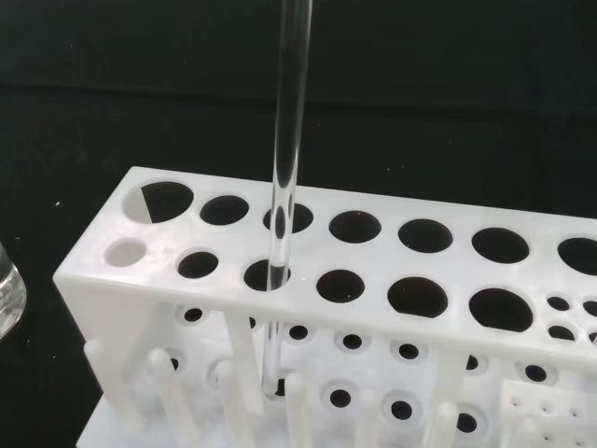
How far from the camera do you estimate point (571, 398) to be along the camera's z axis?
0.251m

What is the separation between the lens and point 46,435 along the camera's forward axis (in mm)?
269

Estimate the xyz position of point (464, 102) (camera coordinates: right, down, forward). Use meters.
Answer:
(0.128, -0.097, 0.452)

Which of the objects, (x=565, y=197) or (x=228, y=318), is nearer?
(x=228, y=318)

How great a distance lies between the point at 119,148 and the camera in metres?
0.432

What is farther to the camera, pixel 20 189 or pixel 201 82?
pixel 201 82

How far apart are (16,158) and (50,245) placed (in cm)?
10.9

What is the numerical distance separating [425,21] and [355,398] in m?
0.408

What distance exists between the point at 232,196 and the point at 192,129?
0.209 m

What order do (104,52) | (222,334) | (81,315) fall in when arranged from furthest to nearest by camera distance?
(104,52), (222,334), (81,315)

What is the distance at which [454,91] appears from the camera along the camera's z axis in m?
0.465

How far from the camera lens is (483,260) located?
21.6cm

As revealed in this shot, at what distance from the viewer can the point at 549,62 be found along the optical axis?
1.603 feet

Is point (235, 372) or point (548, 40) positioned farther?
point (548, 40)

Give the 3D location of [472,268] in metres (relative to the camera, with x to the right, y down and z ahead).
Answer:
(0.064, 0.016, 0.214)

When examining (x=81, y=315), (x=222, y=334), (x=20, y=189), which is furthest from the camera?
(x=20, y=189)

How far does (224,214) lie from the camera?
0.837 ft

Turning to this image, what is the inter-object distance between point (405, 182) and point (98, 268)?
22.7 centimetres

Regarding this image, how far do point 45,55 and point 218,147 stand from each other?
23.9 centimetres

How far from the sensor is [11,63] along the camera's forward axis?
0.537 meters

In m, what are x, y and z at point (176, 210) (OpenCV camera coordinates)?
(-0.058, -0.007, 0.266)

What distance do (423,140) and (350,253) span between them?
223mm

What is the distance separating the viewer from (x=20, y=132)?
454mm
